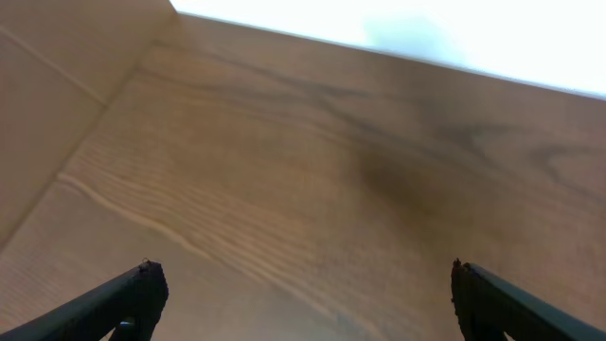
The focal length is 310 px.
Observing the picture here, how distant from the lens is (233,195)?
400mm

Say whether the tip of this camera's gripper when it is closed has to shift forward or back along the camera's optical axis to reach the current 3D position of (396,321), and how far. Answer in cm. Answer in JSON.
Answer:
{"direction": "forward", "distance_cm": 21.7}

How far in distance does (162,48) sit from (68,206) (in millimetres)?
298

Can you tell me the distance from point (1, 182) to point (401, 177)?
1.714ft

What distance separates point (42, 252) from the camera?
1.360 feet

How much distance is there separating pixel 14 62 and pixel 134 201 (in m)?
0.22

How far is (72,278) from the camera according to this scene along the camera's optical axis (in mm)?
391

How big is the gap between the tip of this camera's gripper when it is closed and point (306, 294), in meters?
0.26

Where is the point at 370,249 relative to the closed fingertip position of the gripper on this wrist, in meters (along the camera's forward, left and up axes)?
(0.249, -0.074, -0.054)

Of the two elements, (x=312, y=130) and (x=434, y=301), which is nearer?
(x=434, y=301)

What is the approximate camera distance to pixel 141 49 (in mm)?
534

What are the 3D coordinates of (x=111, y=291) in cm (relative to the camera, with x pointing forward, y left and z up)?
(7.2, 4.6, -2.8)

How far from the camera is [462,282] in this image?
0.09 metres

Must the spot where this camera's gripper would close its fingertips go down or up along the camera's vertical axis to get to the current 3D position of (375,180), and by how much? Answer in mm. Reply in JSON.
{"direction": "up", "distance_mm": 23}

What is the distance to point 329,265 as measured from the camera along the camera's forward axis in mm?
345

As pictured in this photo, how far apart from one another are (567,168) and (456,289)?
355mm

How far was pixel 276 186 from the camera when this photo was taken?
395 millimetres

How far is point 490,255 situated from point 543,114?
192mm

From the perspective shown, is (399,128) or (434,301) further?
(399,128)

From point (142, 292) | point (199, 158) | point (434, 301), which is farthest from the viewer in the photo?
point (199, 158)

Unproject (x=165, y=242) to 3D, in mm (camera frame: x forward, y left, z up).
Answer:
(389, 178, -91)

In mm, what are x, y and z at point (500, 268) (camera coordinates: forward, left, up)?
(315, -202, -101)

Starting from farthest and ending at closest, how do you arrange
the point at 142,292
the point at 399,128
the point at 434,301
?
the point at 399,128 → the point at 434,301 → the point at 142,292

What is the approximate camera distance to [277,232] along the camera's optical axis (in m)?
0.37

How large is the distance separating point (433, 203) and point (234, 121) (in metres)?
0.29

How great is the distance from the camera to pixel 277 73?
47.0cm
